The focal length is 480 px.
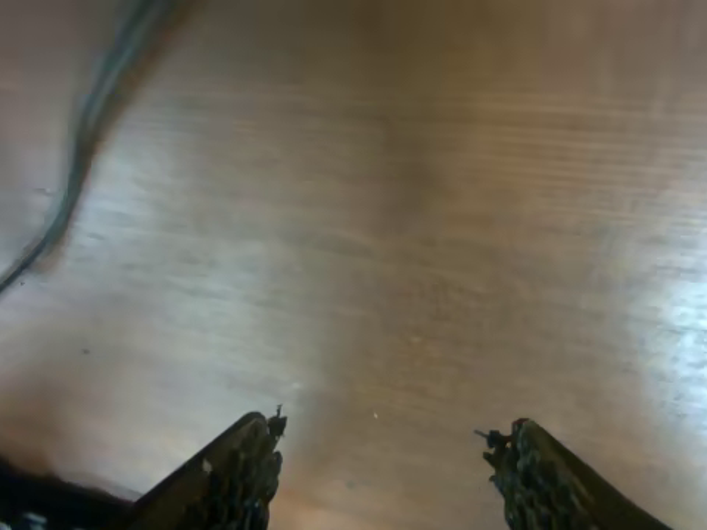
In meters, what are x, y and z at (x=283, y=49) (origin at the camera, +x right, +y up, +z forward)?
(-0.018, 0.056, 0.126)

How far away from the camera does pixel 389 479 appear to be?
21.0cm

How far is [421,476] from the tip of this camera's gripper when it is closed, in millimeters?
121

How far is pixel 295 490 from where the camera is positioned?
0.790ft

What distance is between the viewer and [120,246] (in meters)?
0.189

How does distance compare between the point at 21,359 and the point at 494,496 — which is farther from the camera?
the point at 21,359

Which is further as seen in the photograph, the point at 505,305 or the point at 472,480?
the point at 472,480

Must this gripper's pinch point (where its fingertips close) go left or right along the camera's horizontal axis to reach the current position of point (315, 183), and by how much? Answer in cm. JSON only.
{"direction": "left", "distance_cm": 1.9}

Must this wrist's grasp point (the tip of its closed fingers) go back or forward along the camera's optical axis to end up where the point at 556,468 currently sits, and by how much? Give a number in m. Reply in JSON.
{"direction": "back", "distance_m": 0.027}

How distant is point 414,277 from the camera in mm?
149

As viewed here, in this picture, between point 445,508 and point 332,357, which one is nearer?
point 332,357

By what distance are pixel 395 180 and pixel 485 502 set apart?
5.71 inches

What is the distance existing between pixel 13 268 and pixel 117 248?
67 millimetres

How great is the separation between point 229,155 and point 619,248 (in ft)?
0.378

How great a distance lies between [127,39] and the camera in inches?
5.53

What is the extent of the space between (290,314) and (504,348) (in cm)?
7.6

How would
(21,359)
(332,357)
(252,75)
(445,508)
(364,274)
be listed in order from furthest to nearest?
1. (21,359)
2. (445,508)
3. (332,357)
4. (364,274)
5. (252,75)

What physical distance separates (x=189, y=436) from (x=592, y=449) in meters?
0.188

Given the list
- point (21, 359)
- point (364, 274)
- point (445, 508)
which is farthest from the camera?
point (21, 359)

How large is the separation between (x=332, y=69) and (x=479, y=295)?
0.077m

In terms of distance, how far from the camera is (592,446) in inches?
6.27

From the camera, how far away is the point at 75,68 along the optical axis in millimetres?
152

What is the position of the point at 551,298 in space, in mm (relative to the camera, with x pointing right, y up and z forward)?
(58, -10, 135)

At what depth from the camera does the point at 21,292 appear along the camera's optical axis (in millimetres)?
229

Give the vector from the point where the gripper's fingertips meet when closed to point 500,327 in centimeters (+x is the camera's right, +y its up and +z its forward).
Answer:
(3.8, 1.5, 5.3)

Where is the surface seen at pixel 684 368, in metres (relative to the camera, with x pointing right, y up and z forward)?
(0.097, -0.031, 0.132)

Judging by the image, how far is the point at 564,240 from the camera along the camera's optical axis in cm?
12.5
